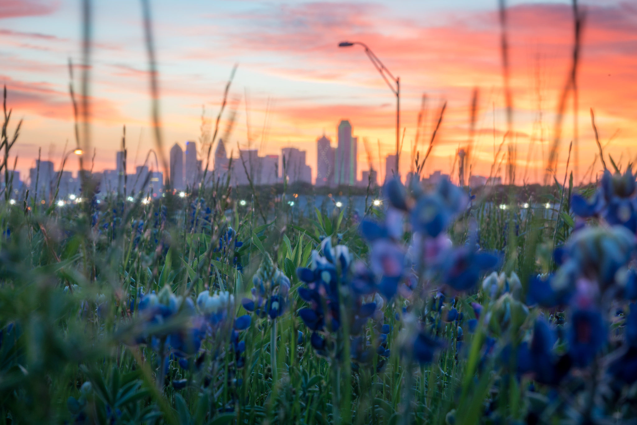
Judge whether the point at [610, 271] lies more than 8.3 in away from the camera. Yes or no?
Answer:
yes
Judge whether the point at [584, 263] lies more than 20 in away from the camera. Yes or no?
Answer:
no
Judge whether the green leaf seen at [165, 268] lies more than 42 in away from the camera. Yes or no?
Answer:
no
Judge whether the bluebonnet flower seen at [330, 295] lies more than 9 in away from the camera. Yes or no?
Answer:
yes
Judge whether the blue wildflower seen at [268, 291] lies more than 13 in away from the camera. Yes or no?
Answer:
yes
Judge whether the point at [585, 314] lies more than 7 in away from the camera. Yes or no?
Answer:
yes
